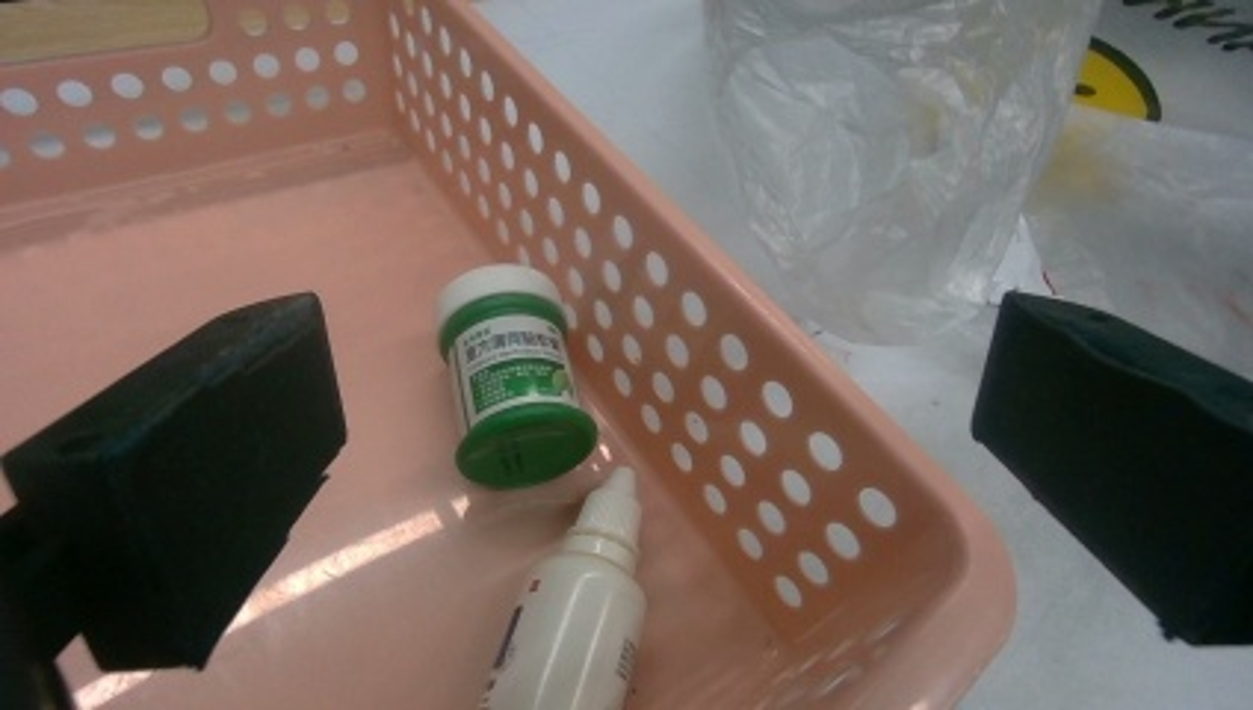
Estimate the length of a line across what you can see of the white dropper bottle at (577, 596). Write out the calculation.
Real size ≈ 2.8 cm
Edge pixels: (531, 579), (643, 620)
Size in pixels = sqrt((643 - 531)^2 + (620 - 579)^2) = 119 px
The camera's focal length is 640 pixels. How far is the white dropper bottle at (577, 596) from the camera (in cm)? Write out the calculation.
Depth = focal length * real size / size in pixels = 640 * 2.8 / 119 = 15.1 cm
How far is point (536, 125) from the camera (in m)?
0.184
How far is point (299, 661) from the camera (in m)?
0.155
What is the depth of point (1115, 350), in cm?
6.7
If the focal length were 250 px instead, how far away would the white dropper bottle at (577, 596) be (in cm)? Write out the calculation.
Depth = focal length * real size / size in pixels = 250 * 2.8 / 119 = 5.9 cm
